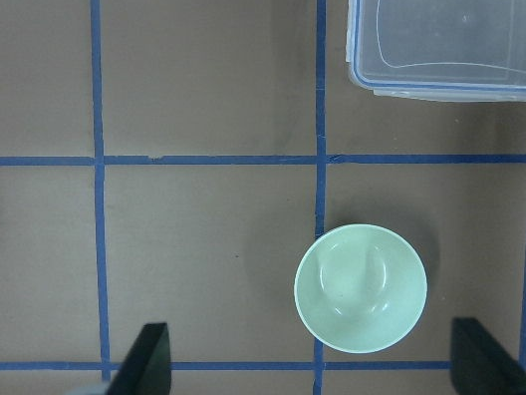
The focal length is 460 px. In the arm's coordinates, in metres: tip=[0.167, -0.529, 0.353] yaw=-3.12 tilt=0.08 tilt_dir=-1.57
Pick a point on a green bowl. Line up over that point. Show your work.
Green bowl: at (361, 287)
Where the gripper would land: (284, 205)
Offset right in the image ≈ 0.084 m
Offset up in the image ≈ -0.095 m
Image right, in the arm's axes = (cos(yaw), sin(yaw)) = (cos(-3.12), sin(-3.12)) = (-1.000, -0.022)
Image up, in the arm's axes = (-sin(yaw), cos(yaw)) = (0.022, -1.000)
Move = offset right × image right + offset up × image up = 0.084 × (-1.000, -0.022) + (-0.095) × (0.022, -1.000) = (-0.086, 0.093) m
New position = tip + move = (0.167, -0.529) + (-0.086, 0.093) = (0.081, -0.436) m
Distance to move = √((-0.086)² + 0.093²) = 0.127 m
Lined up to begin with (within 0.02 m)? 0.127 ≥ 0.02, so no
